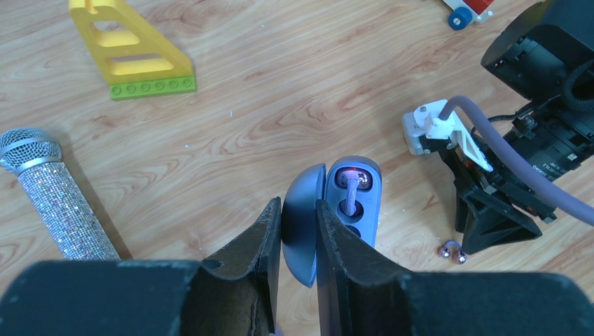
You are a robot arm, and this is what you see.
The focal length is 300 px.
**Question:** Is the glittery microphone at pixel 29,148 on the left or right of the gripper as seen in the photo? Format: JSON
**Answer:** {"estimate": "left"}

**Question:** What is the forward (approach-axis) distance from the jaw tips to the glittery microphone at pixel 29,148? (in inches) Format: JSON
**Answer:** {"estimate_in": 4.7}

